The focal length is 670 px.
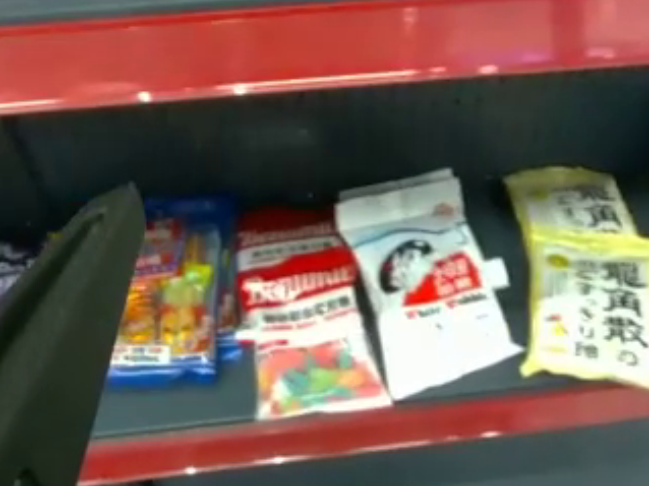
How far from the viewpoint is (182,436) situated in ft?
2.04

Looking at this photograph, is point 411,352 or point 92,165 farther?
point 92,165

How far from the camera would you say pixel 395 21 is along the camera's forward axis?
328 mm

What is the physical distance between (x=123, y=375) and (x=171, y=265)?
0.13 meters

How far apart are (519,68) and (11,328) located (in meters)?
0.30

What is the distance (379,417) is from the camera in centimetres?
62.9

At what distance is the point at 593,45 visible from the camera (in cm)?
33.5

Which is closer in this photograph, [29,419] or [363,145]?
[29,419]

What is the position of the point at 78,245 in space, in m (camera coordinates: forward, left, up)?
(0.107, 0.039, 0.000)

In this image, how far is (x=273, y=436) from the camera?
2.048 ft

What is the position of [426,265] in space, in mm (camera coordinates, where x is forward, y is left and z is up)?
(681, -104, -24)

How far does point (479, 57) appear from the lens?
33.5 centimetres

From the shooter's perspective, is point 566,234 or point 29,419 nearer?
point 29,419

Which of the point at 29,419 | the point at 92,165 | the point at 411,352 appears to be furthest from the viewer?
the point at 92,165

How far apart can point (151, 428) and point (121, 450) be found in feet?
0.11

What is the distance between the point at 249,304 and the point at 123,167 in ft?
0.76

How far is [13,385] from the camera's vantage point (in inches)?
3.25

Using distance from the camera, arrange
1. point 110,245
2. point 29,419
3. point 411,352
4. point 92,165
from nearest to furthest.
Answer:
point 29,419 < point 110,245 < point 411,352 < point 92,165

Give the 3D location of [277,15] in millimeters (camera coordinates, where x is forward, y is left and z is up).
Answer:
(324, 23, 110)

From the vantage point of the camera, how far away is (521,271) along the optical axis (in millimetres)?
723

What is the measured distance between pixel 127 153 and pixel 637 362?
57.6 cm

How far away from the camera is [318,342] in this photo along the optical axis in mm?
649
